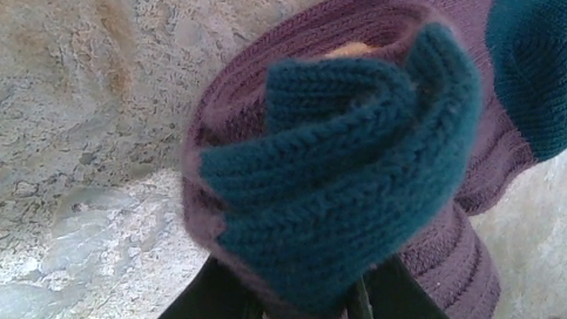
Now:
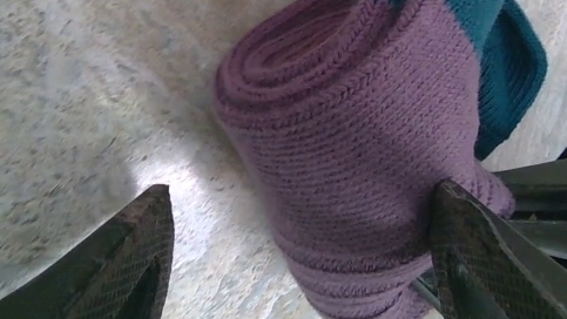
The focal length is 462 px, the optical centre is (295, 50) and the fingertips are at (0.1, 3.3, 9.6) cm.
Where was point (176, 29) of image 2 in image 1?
[289, 5]
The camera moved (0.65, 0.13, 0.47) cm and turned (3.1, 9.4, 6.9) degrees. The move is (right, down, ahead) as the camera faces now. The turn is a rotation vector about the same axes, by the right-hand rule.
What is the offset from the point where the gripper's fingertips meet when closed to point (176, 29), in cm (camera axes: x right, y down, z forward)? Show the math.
In image 1: (289, 5)
Lens distortion: small
Corrected for the turn = (289, 5) rotated by (-3.1, -9.4, -6.9) degrees = (209, 35)
Disparity in x = 209 - 176 = 33 px
Pixels from centre = 209 - 295 = -86 px
Depth = (focal length * move right - pixels from centre * move ahead) / disparity = (462 * 0.65 - (-86) * 0.47) / 33 = (300.3 - (-40.42)) / 33 = 340.72 / 33 = 10.3 cm
Right of the camera = (x - centre x) * depth / focal length = (176 - 295) * 10.3 / 462 = -2.7 cm
Down from the camera = (y - centre y) * depth / focal length = (29 - 50) * 10.3 / 462 = -0.5 cm
From the fingertips = (right, down, depth) - fingertips = (-2.7, -0.5, 10.3) - (0.1, 3.3, 9.6) = (-2.8, -3.8, 0.7) cm
Between the fingers? no
